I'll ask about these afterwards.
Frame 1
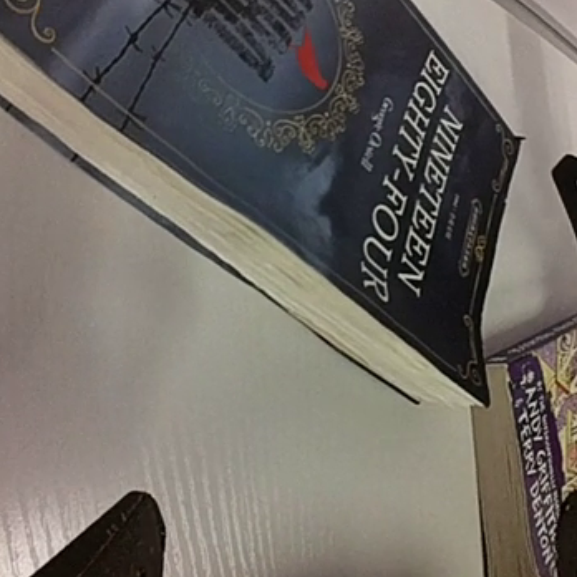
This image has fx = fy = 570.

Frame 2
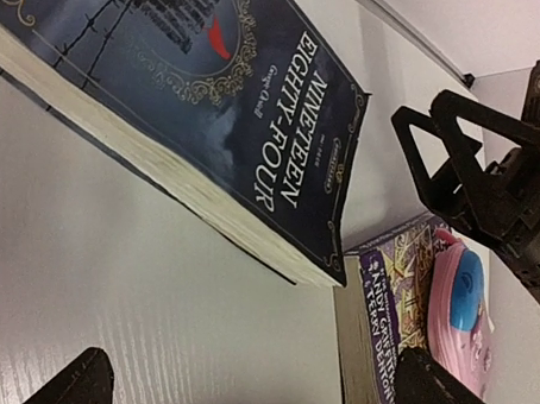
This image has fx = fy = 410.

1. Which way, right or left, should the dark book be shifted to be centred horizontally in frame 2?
Right
